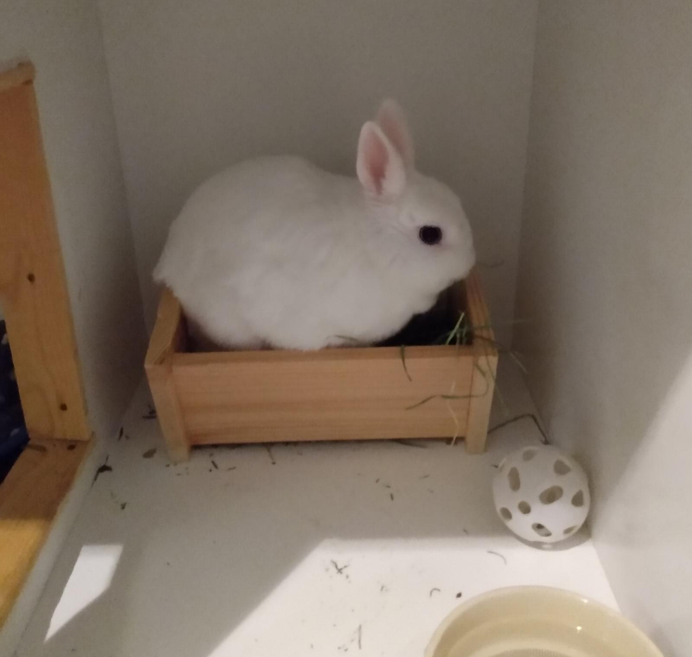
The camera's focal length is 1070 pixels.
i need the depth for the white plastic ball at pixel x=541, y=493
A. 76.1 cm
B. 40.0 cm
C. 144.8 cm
A.
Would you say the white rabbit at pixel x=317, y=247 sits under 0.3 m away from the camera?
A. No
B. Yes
A.
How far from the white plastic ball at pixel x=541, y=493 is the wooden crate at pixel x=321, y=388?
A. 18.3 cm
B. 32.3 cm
A.
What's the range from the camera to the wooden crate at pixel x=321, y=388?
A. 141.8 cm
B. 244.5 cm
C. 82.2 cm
C.
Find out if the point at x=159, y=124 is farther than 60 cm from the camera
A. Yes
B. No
A.
